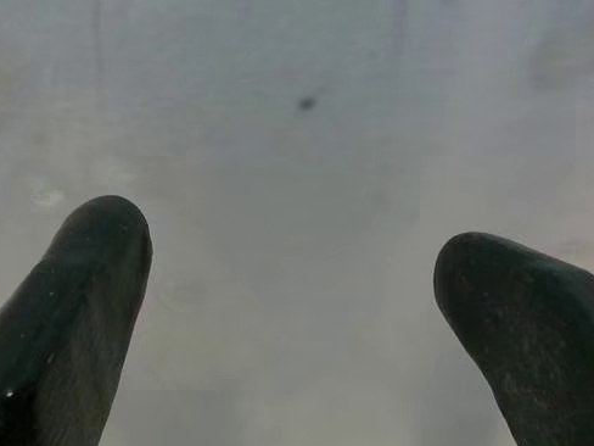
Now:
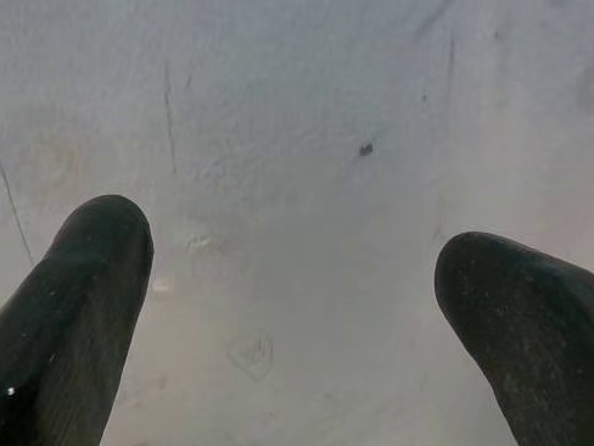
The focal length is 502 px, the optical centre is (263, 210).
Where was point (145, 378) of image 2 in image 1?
hidden
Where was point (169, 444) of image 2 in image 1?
hidden
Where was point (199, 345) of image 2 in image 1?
hidden
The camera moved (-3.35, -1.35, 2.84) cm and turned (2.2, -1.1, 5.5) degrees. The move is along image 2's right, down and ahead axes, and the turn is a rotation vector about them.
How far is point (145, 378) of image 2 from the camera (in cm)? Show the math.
Match in image 1: hidden, so can't triangulate
Estimated depth ~ 31.4 cm
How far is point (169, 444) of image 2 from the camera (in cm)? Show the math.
Match in image 1: hidden, so can't triangulate
Estimated depth ~ 34.4 cm
